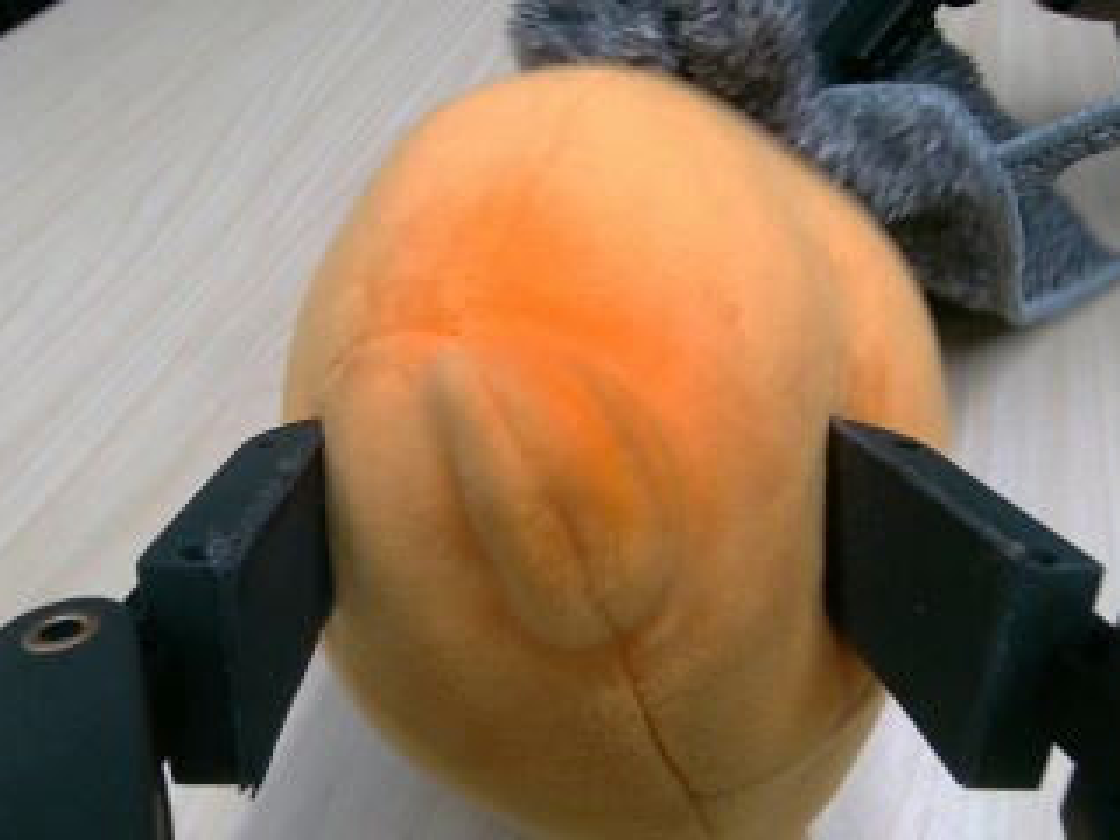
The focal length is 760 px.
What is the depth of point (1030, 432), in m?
0.192
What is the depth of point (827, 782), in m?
0.095
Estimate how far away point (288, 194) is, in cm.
31.3
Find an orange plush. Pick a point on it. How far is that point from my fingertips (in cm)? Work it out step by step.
Where the fingertips would meet: at (576, 463), depth ≈ 11.2 cm
Orange plush: at (607, 306), depth ≈ 8.2 cm
Forward = object depth - fingertip depth = 8.2 - 11.2 = -3.0 cm
Right of the fingertips ≈ 0.0 cm
Down from the fingertips ≈ -1.9 cm
Distance = √(forward² + right² + down²) = √((-3.0)² + 0.0² + (-1.9)²) = 3.6 cm
